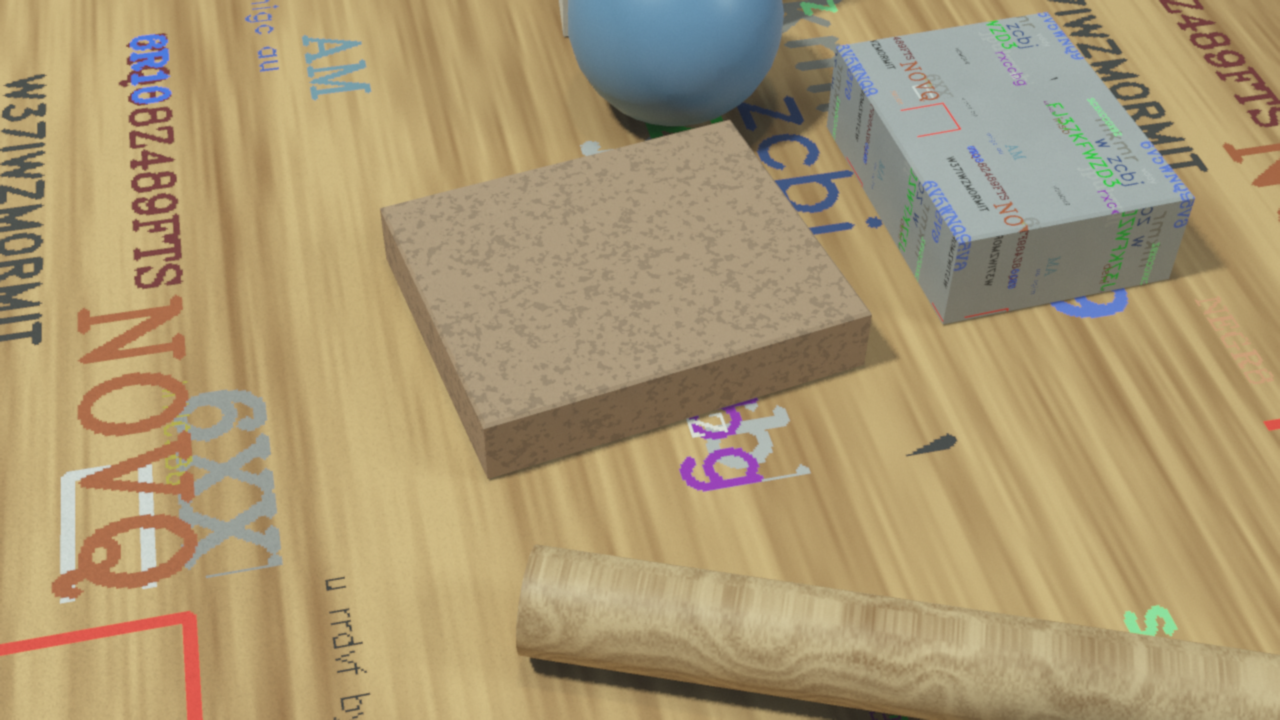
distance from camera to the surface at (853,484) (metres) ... 0.41
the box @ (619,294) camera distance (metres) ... 0.43
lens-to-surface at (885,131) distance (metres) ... 0.46
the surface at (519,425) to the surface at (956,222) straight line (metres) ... 0.13
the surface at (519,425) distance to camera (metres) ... 0.40
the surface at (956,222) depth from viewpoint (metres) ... 0.43
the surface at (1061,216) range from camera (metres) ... 0.44
